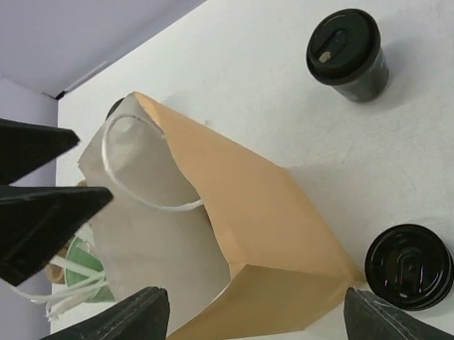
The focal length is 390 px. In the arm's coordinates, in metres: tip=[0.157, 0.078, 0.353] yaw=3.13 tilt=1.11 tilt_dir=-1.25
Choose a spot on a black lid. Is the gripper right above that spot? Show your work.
Black lid: pixel (408, 260)
Where the gripper would land: (417, 280)
Gap right in the picture ≈ -0.007 m
Gap up in the picture ≈ 0.021 m
Picture right, in the arm's axes = (cos(yaw), sin(yaw)) = (cos(3.13), sin(3.13)) = (-1.000, 0.012)
Picture up, in the arm's axes = (-sin(yaw), cos(yaw)) = (-0.012, -1.000)
Move = gap right × picture right + gap up × picture up = -0.007 × (-1.000, 0.012) + 0.021 × (-0.012, -1.000) = (0.007, -0.021) m
Goal = tip + move = (0.157, 0.078) + (0.007, -0.021) = (0.164, 0.057) m
Distance to move = √(0.007² + (-0.021)²) = 0.022 m
Lined up (within 0.02 m)? 0.022 ≥ 0.02, so no
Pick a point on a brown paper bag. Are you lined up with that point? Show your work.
Brown paper bag: pixel (251, 263)
Where the gripper would land: (417, 280)
Gap right in the picture ≈ -0.076 m
Gap up in the picture ≈ 0.011 m
Picture right, in the arm's axes = (cos(yaw), sin(yaw)) = (cos(3.13), sin(3.13)) = (-1.000, 0.012)
Picture up, in the arm's axes = (-sin(yaw), cos(yaw)) = (-0.012, -1.000)
Move = gap right × picture right + gap up × picture up = -0.076 × (-1.000, 0.012) + 0.011 × (-0.012, -1.000) = (0.076, -0.012) m
Goal = tip + move = (0.157, 0.078) + (0.076, -0.012) = (0.233, 0.066) m
Distance to move = √(0.076² + (-0.012)²) = 0.077 m
Lined up (within 0.02 m)? 0.077 ≥ 0.02, so no
